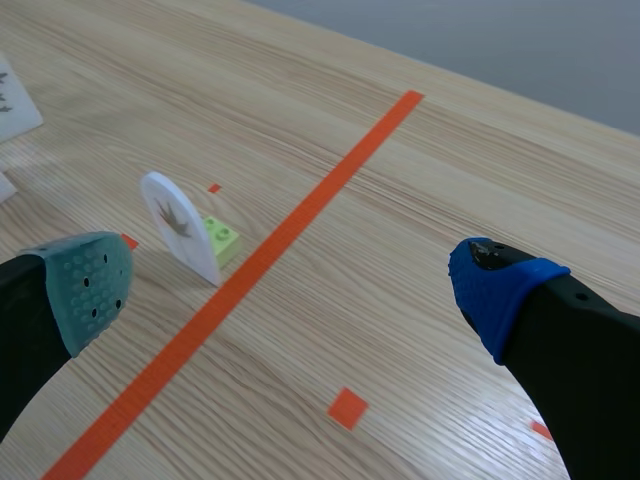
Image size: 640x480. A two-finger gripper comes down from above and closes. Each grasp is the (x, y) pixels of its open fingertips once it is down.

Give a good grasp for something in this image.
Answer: [[160, 258], [194, 182]]

